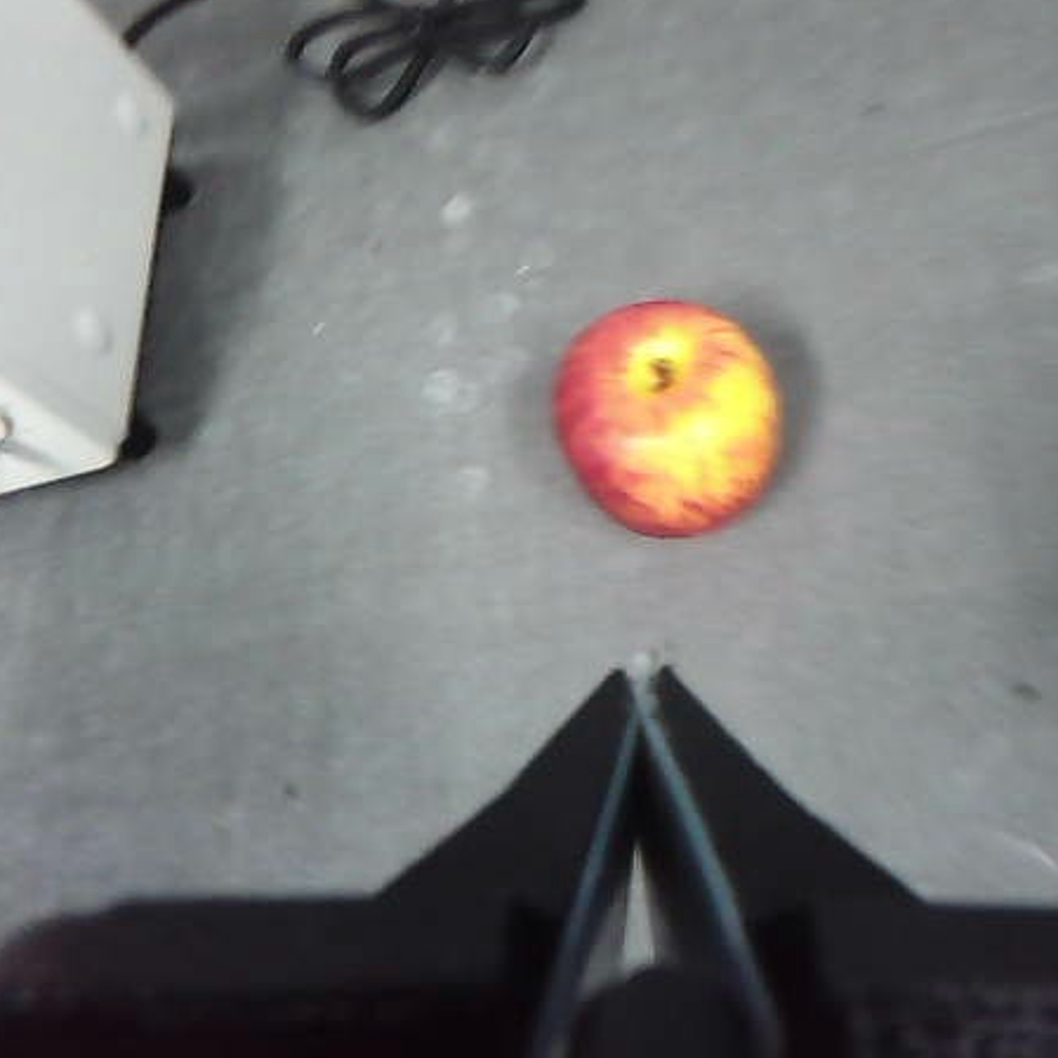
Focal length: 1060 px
**Question:** For my lab report, what is the width of the apple?
**Answer:** 7.4 cm

